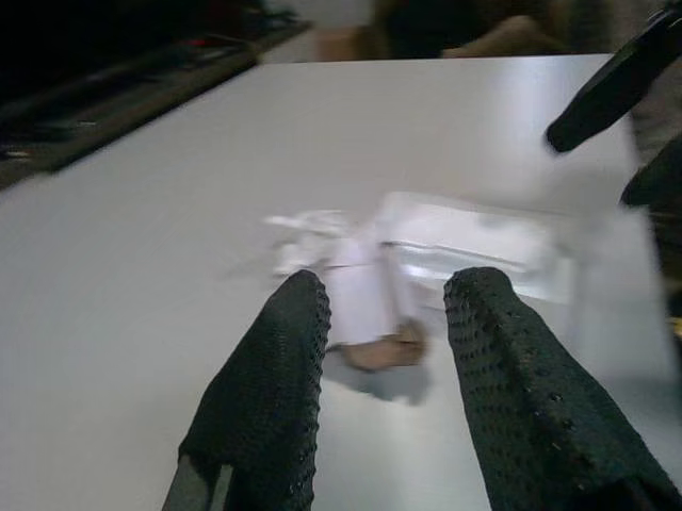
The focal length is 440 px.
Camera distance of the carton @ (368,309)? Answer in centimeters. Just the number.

26.6

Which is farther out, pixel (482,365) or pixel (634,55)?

pixel (634,55)

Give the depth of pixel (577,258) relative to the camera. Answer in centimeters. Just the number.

32.4

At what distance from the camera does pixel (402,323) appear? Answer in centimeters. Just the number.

25.6

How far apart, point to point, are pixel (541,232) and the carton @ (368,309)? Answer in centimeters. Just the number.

15.2

